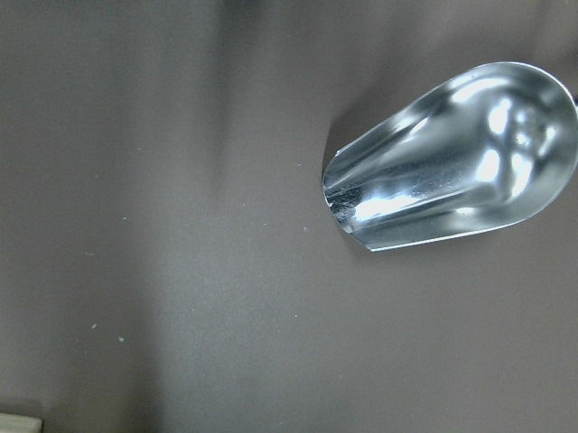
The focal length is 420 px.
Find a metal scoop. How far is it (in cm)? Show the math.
Pixel: (479, 153)
Edges: (422, 96), (489, 229)
Span in pixels = sqrt((489 - 422)**2 + (229 - 96)**2) = 149 px
True span ~ 9.4 cm
Depth = focal length * true span / span in pixels = 420 * 9.4 / 149 = 26.5 cm
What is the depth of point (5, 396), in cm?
27.8
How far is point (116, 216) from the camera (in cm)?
26.1
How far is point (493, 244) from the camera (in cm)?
29.9
